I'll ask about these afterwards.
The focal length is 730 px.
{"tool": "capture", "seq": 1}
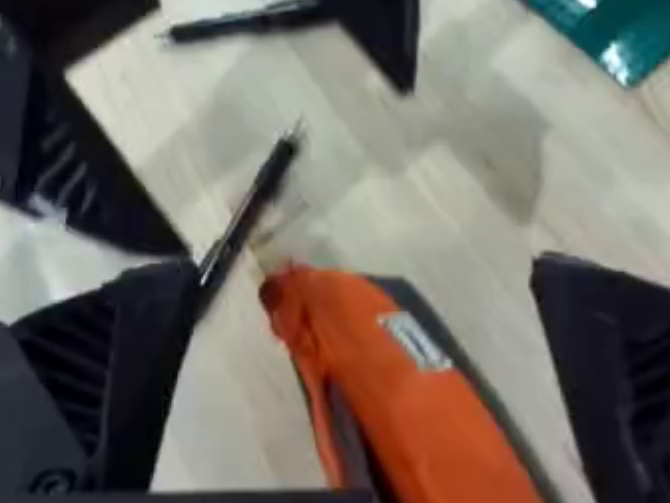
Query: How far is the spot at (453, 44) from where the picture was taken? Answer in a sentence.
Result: The spot at (453, 44) appears at a camera distance of 44 centimeters.
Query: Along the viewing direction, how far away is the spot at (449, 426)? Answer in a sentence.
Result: From the lens, the spot at (449, 426) is about 30 centimeters away.
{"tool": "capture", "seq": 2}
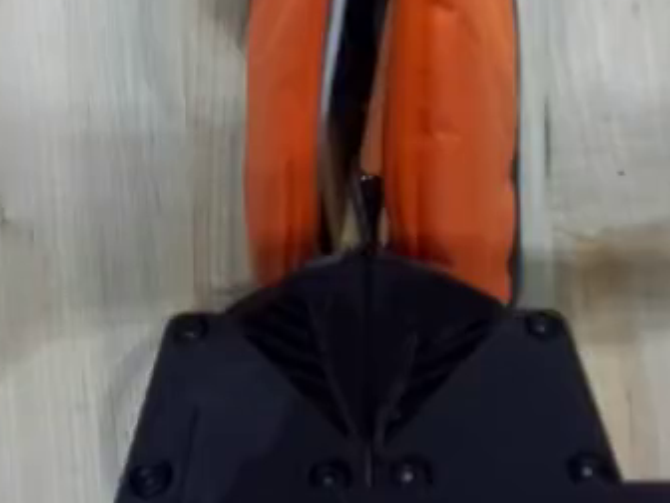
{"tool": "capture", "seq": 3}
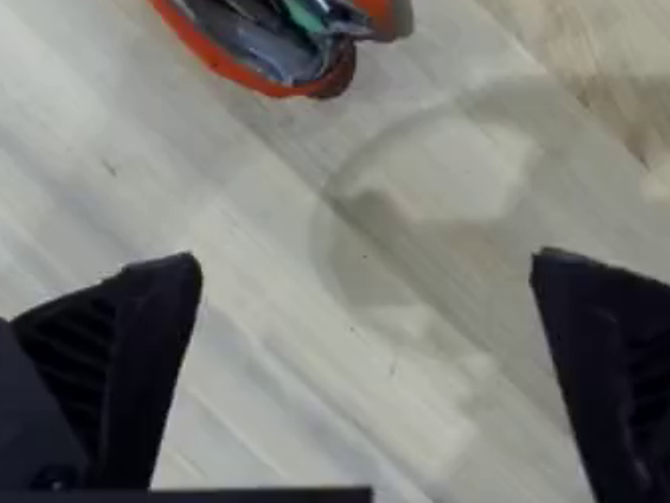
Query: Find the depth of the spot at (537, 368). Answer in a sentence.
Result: The spot at (537, 368) has a depth from the camera of 42 centimeters.
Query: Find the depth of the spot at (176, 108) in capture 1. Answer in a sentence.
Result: The range from the camera to the spot at (176, 108) in capture 1 is 51 centimeters.
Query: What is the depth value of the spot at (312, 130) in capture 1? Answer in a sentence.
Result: From where the picture was taken, the spot at (312, 130) in capture 1 is about 46 centimeters away.
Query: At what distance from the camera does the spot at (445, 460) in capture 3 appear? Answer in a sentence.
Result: In camera coordinates, the spot at (445, 460) in capture 3 has a depth of 44 centimeters.
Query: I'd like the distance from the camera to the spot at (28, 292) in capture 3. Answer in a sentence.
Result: From where the picture was taken, the spot at (28, 292) in capture 3 is about 46 centimeters away.
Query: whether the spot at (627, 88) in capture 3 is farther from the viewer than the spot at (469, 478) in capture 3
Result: no
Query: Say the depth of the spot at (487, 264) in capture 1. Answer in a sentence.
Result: The distance between the lens and the spot at (487, 264) in capture 1 is 39 centimeters.
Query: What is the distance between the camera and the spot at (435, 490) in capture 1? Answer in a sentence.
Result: Measured from the camera, the spot at (435, 490) in capture 1 is 27 centimeters away.
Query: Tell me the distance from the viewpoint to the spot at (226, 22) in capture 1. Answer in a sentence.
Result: Measured from the camera, the spot at (226, 22) in capture 1 is 51 centimeters away.
